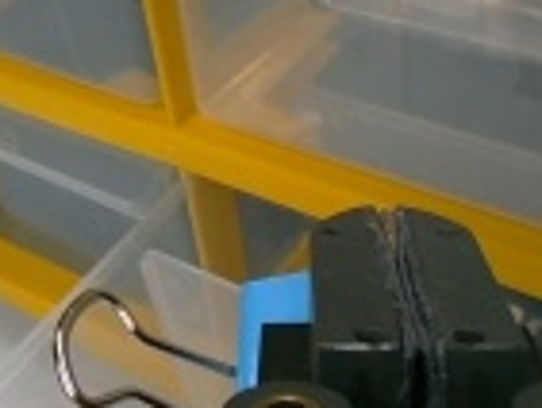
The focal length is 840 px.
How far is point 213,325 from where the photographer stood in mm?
213

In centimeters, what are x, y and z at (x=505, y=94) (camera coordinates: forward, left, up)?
(15.6, -4.5, 2.1)

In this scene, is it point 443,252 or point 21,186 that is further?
point 21,186

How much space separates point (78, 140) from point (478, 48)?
0.12 m

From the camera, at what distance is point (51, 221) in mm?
289

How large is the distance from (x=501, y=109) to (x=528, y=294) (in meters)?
0.04

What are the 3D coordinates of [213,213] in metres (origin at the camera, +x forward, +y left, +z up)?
(0.224, 0.015, -0.003)

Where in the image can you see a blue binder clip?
[274, 298]

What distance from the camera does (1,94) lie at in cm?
24.3

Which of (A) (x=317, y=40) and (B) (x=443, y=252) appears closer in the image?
(B) (x=443, y=252)

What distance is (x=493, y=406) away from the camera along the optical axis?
0.257 feet

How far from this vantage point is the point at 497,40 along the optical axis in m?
0.15

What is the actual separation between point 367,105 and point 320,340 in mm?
104

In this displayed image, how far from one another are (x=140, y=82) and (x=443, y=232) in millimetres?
122

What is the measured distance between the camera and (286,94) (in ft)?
0.62

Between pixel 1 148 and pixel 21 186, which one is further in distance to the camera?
pixel 21 186

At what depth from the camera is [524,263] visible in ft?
0.56

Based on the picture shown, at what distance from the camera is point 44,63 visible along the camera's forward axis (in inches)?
9.20
